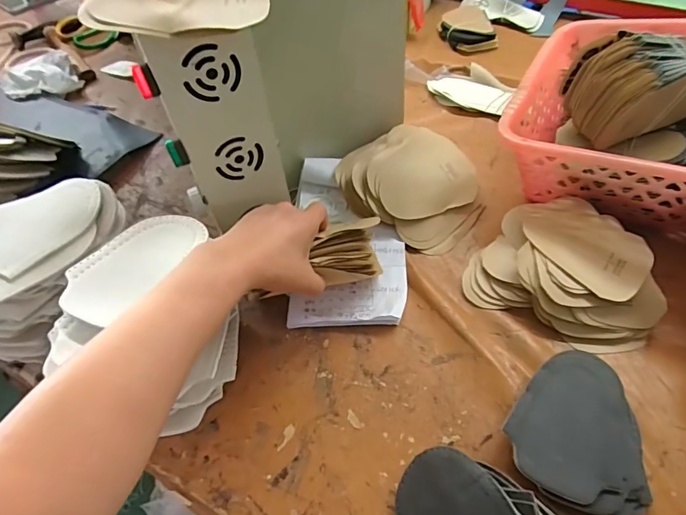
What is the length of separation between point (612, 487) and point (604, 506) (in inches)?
0.64

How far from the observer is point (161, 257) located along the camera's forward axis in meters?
0.44

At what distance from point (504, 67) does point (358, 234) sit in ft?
2.00

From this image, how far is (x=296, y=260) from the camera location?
0.41 metres

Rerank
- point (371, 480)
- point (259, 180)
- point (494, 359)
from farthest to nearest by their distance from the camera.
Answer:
1. point (259, 180)
2. point (494, 359)
3. point (371, 480)

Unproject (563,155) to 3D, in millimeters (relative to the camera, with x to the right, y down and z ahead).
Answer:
(245, -114, 477)

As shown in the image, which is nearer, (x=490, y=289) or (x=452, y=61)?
(x=490, y=289)

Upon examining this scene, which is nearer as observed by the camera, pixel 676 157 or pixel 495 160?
pixel 676 157

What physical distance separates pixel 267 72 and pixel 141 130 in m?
0.33

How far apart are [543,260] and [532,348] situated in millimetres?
94

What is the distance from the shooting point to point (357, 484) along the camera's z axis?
39.4cm

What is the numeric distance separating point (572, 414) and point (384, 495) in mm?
180

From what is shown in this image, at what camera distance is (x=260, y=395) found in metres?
0.46

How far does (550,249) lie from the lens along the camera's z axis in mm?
472

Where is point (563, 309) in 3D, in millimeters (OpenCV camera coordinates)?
(230, 54, 448)

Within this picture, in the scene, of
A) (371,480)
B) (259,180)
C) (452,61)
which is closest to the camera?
(371,480)

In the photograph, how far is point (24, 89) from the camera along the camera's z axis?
30.48 inches

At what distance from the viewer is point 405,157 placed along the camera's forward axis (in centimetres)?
55.4

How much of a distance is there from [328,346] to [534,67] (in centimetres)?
46.2

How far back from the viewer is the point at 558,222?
0.49m

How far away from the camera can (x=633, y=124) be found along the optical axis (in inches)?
18.01

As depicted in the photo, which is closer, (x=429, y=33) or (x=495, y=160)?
(x=495, y=160)

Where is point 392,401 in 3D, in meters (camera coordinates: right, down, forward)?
(0.049, 0.141, 0.435)
